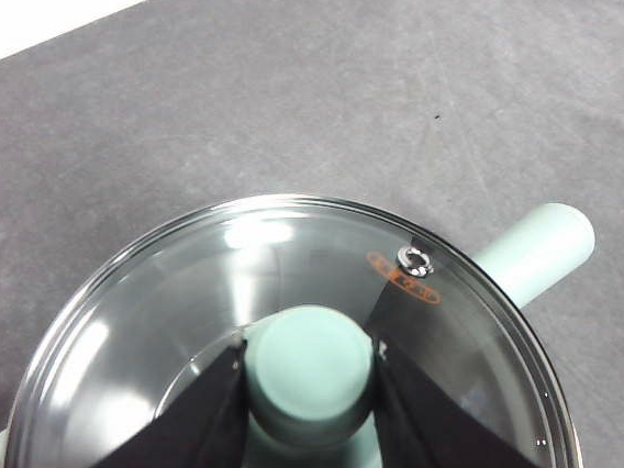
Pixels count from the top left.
Query: camera to pixel 293,355 distance pls
Tell me briefly.
Result: 10.7 centimetres, roughly.
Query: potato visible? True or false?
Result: False.
Query: Tell me the distance from the viewpoint to the lid at 280,298. Tell me briefly.
Result: I'd say 18.4 centimetres.
Query: How far is pixel 575,60 to pixel 236,103? Tell me briefly.
Result: Around 33.2 centimetres, point to point.
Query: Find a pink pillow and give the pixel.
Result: The camera can't see the pink pillow from here.
